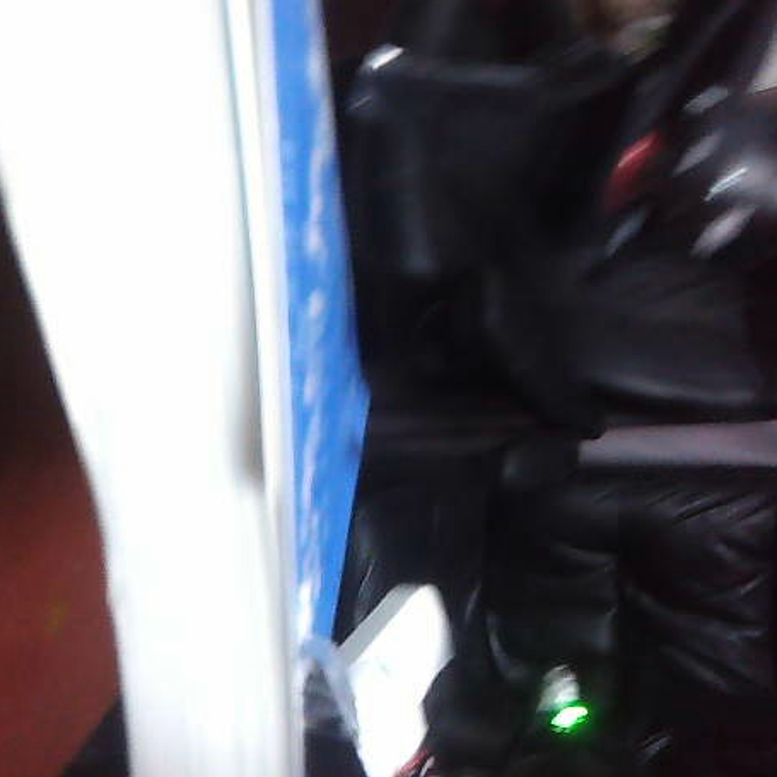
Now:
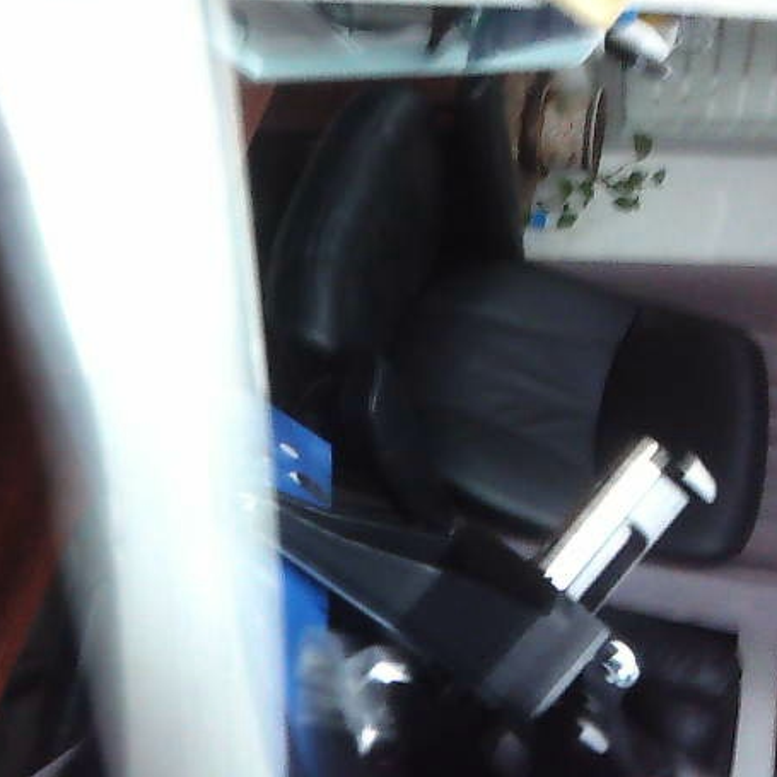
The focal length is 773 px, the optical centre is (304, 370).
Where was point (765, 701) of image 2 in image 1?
out of view
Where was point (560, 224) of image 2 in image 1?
hidden
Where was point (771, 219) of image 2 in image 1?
out of view
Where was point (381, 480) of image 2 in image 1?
[518, 395]
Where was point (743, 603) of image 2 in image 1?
out of view
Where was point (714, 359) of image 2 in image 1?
out of view
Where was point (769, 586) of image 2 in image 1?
out of view
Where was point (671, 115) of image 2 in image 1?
out of view
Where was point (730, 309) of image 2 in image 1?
out of view
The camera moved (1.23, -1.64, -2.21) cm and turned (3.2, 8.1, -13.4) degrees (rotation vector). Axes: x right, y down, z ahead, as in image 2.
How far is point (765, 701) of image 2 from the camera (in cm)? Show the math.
Match in image 1: out of view, so can't triangulate
Depth ≈ 113.6 cm
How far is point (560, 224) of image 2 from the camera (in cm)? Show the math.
Match in image 1: hidden, so can't triangulate
Depth ≈ 148.3 cm
